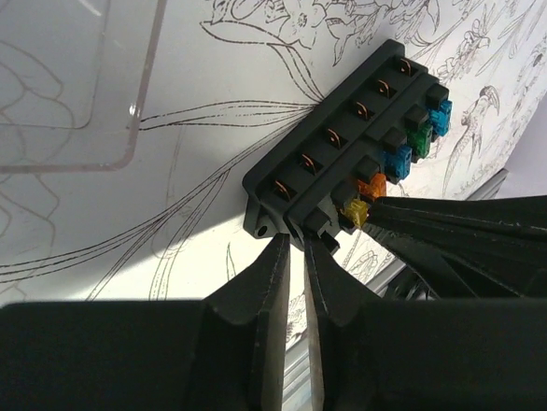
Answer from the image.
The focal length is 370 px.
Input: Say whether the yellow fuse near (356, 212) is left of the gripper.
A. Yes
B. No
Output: B
